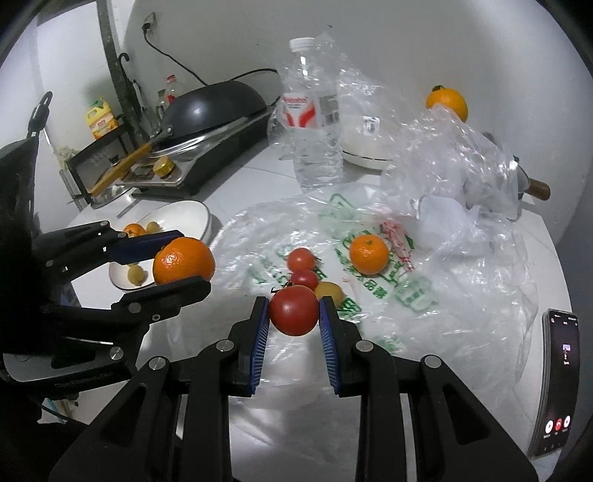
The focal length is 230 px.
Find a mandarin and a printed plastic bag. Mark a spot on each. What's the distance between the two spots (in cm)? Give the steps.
Mandarin: pixel (369, 254), depth: about 20.4 cm
Printed plastic bag: pixel (374, 293), depth: about 20.5 cm
Difference in the image plane: about 3.8 cm
Depth difference = 20.5 - 20.4 = 0.1 cm
Straight-line distance = sqrt(difference in the image plane^2 + depth difference^2) = sqrt(3.8^2 + 0.1^2) = 3.8 cm
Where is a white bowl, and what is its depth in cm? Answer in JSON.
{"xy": [185, 215], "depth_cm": 33.2}
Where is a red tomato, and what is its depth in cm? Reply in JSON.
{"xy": [294, 310], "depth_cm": 11.1}
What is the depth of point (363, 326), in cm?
18.3
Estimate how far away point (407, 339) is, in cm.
16.3
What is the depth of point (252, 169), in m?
0.447
